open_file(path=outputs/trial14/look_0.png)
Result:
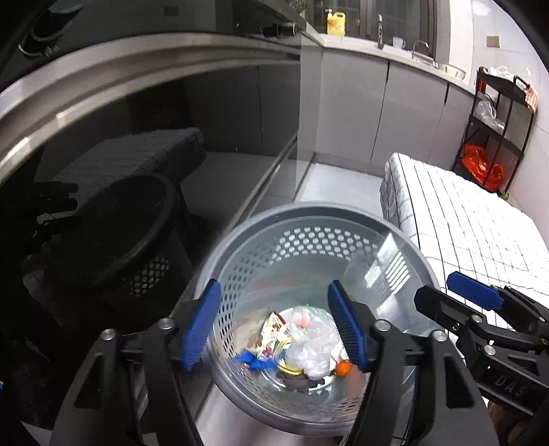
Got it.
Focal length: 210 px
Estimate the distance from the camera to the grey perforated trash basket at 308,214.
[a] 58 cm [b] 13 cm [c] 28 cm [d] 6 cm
[c]
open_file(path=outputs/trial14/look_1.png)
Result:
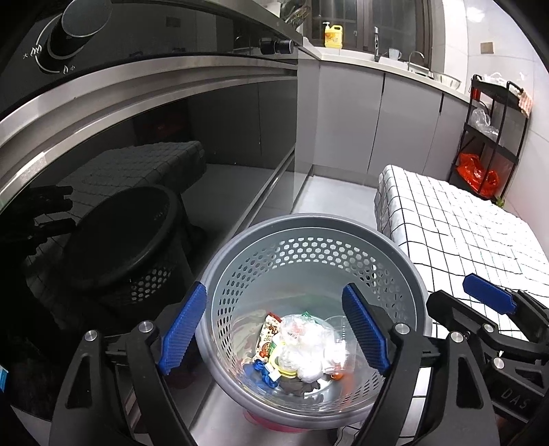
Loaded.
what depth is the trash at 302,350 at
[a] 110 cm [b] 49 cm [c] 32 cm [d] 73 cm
[c]
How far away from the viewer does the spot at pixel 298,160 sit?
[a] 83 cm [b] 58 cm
[a]
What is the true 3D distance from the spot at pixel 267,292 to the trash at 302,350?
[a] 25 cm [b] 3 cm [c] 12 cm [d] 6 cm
[c]
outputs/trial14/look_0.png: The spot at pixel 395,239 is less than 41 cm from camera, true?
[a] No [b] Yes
[b]
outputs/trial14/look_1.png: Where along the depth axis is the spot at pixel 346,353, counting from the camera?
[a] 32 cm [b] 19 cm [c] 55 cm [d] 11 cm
[a]
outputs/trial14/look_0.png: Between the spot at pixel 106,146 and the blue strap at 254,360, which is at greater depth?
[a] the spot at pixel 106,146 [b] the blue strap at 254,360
[b]
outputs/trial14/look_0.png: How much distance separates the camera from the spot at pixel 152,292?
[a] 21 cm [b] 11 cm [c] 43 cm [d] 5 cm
[a]
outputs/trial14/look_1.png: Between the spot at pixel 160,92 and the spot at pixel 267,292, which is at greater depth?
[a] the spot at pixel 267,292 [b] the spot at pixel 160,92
[a]
